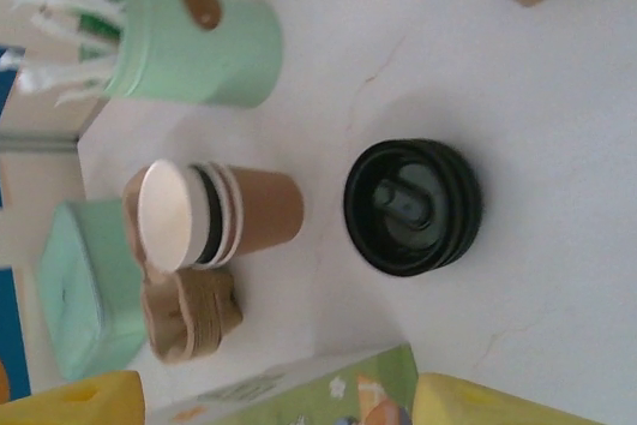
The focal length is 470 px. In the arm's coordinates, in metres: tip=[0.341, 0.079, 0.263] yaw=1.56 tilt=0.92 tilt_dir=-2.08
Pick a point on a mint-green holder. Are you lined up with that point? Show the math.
Mint-green holder: pixel (174, 60)
Where the gripper would land if lowered vertically: (617, 267)
Gap right in the image ≈ -0.282 m
Gap up in the image ≈ 0.146 m
Image right, in the arm's axes = (cos(yaw), sin(yaw)) = (cos(1.56), sin(1.56)) = (0.011, 1.000)
Image up, in the arm's axes = (-sin(yaw), cos(yaw)) = (-1.000, 0.011)
Move = gap right * image right + gap up * image up = -0.282 * (0.011, 1.000) + 0.146 * (-1.000, 0.011) = (-0.149, -0.280) m
Target = tip + move = (0.341, 0.079) + (-0.149, -0.280) = (0.192, -0.201) m
Distance to move = sqrt((-0.149)^2 + (-0.280)^2) = 0.317 m
Lined up (within 0.02 m)? 0.317 >= 0.02, so no
